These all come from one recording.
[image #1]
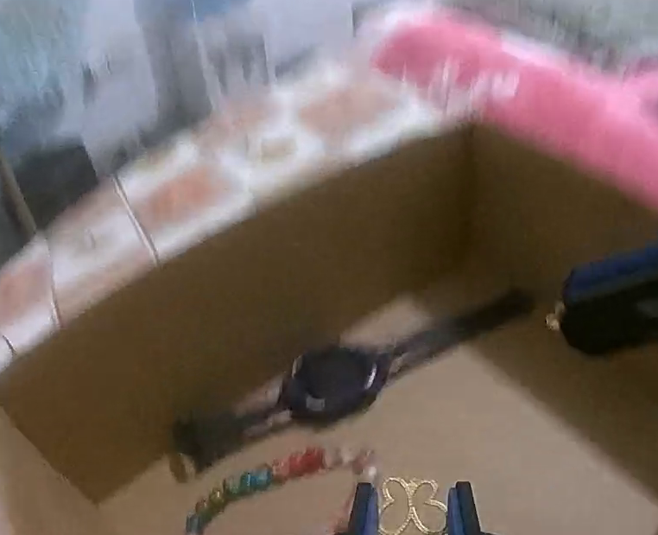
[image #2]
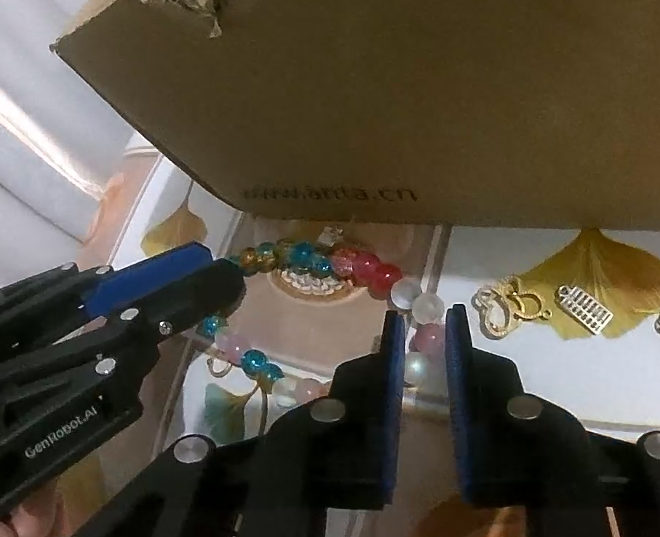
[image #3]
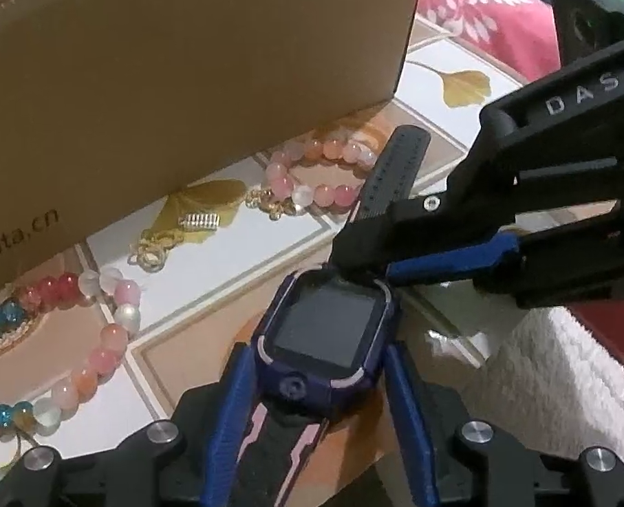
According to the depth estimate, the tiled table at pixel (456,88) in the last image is 25.5 cm from the camera.
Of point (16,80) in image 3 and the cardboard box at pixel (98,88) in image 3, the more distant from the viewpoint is the cardboard box at pixel (98,88) in image 3.
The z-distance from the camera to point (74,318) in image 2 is 16.7 cm.
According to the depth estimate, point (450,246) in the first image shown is 34.0 cm from the camera.
